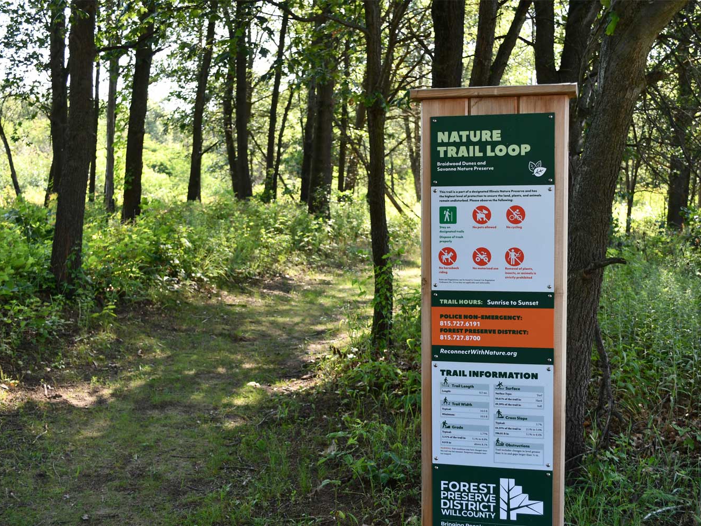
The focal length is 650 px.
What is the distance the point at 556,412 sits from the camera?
3008 millimetres

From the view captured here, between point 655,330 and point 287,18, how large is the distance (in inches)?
188

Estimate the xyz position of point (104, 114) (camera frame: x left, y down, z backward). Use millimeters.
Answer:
(9814, -5915, -25637)

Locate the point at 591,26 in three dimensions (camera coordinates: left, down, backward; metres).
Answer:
(-2.37, -2.33, -6.41)

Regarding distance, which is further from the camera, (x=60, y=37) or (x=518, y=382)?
(x=60, y=37)

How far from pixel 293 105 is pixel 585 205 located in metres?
26.1

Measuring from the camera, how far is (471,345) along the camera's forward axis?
3079mm

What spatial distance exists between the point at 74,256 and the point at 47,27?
7.75m

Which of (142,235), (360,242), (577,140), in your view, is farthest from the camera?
(360,242)

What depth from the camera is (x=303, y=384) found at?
7.09 m

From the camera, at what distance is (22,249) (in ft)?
25.8

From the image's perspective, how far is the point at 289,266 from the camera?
14.1 metres

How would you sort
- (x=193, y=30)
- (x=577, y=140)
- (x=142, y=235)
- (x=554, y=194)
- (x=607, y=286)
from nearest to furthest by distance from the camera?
(x=554, y=194) → (x=577, y=140) → (x=607, y=286) → (x=142, y=235) → (x=193, y=30)

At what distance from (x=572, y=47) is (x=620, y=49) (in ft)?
12.5

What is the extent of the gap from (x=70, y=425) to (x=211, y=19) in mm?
4292

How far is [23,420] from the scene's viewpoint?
5.75 metres

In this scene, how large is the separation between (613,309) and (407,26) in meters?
6.00

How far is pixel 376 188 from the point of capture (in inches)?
293

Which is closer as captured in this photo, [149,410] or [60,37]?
[149,410]

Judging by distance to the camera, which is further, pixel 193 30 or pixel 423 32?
pixel 193 30

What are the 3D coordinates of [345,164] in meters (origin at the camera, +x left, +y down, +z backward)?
(0.25, -4.69, -30.94)

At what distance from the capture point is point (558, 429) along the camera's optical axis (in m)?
3.01

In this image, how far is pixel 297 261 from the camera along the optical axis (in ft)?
47.7
